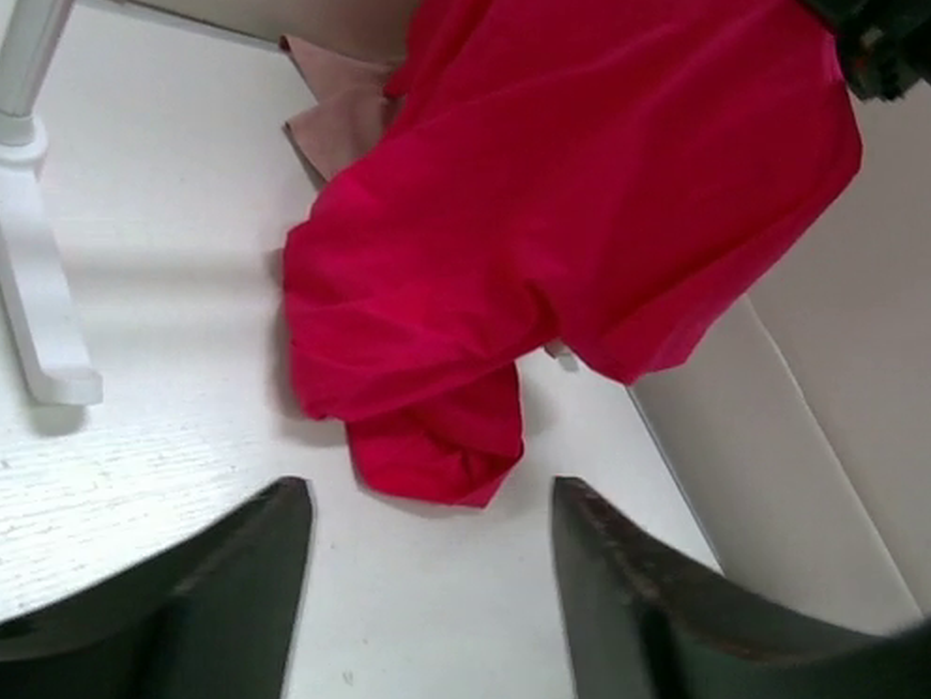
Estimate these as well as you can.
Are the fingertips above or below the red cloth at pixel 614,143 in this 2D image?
below
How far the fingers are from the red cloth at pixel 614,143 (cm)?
41.3 cm
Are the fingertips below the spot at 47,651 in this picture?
no
